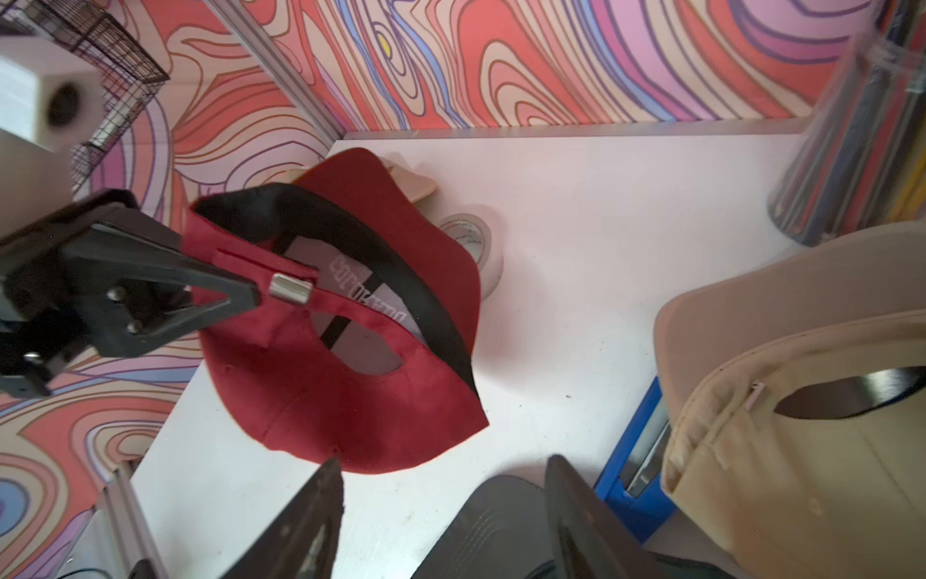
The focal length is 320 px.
[request] Is the straight-line distance from the robot's fingertips to the silver buckle more than 30 centimetres? Format: JSON
[reply] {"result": false}
[request] State which side of the image the red baseball cap @ (351, 401) should be moved toward to align with the gripper. Format: JSON
[reply] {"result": "right"}
[request] Is it true that advancing the gripper 6 centimetres would make its fingertips undershoot the red baseball cap @ (351, 401)? Format: JSON
[reply] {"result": true}
